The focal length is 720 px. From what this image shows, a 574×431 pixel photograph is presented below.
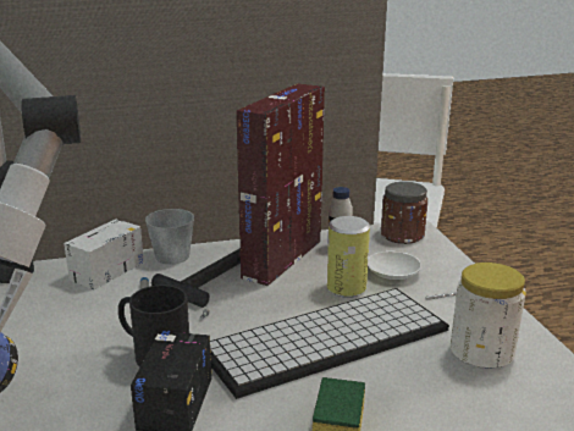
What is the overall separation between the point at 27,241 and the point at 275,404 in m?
0.379

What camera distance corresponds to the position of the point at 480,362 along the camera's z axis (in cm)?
100.9

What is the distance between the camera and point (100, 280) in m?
1.224

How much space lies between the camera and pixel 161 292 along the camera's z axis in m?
1.036

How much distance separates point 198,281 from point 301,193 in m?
0.239

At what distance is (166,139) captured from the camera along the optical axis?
1.611 metres

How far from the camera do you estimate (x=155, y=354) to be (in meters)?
0.914

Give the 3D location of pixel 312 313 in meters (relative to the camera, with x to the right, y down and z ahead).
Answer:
(0.039, 0.152, 1.119)

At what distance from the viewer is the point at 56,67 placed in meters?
1.491

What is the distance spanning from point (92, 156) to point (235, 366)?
776 millimetres

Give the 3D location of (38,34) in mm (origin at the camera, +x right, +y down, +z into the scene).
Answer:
(-508, -370, 1458)

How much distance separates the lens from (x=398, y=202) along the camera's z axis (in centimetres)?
135.8

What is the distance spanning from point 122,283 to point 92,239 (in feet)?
0.305

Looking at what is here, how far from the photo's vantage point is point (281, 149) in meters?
1.179

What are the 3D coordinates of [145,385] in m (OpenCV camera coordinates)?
(-0.171, 0.205, 0.854)

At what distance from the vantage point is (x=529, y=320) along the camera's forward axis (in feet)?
3.731
